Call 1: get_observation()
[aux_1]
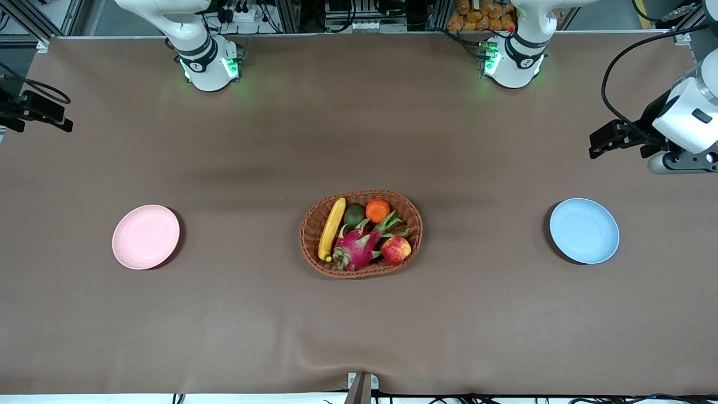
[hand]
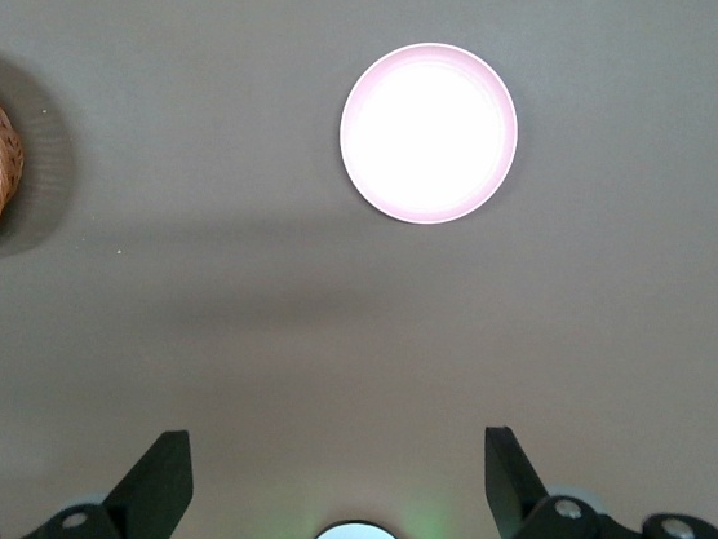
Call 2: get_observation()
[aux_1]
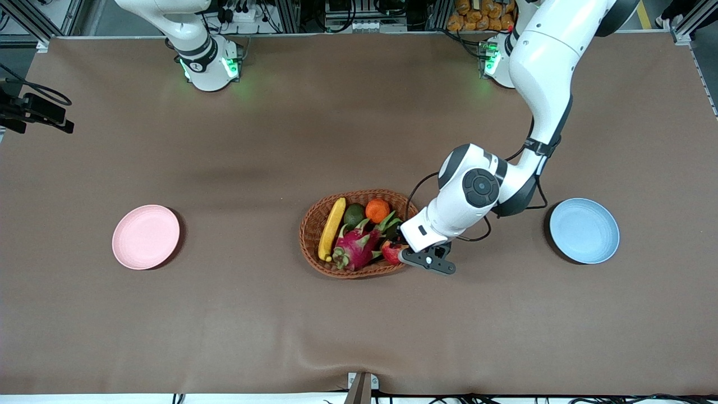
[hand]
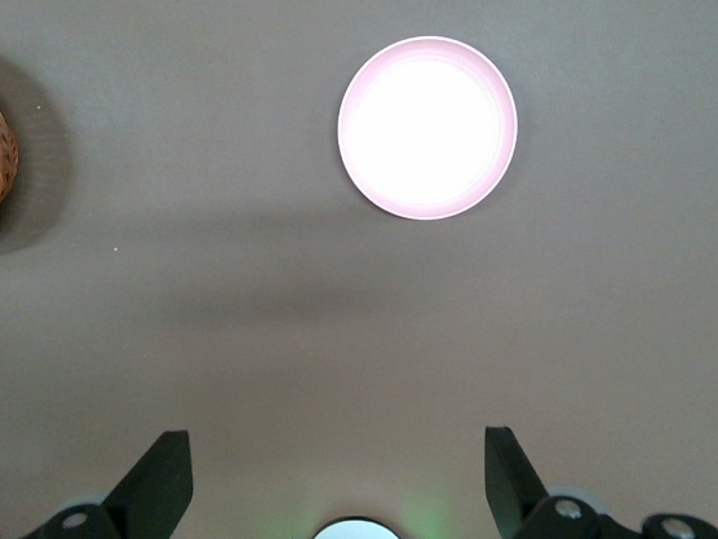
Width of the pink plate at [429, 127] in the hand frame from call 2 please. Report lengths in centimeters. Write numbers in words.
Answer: Twenty centimetres
